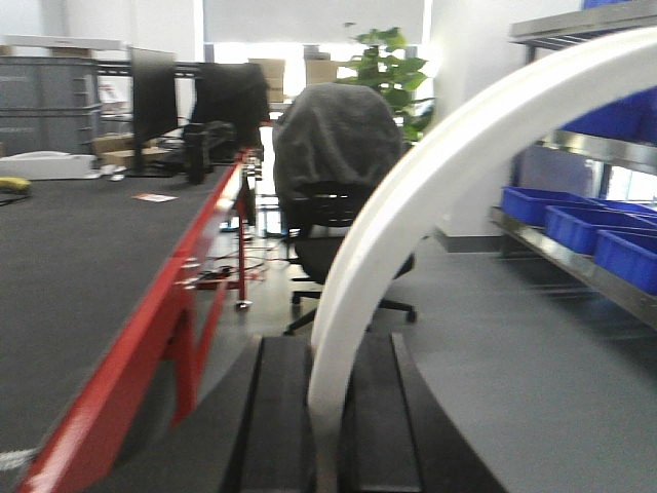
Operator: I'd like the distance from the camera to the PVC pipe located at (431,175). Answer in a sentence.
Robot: The depth of the PVC pipe located at (431,175) is 8.3 cm.
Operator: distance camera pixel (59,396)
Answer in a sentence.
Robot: The camera is separated from pixel (59,396) by 63.4 cm.
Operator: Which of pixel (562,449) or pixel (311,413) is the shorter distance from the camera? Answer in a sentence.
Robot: Measured from the camera, the closer of pixel (562,449) and pixel (311,413) is pixel (311,413).
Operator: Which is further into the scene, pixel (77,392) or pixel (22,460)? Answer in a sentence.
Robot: Between pixel (77,392) and pixel (22,460), the greater distance from the camera belongs to pixel (77,392).
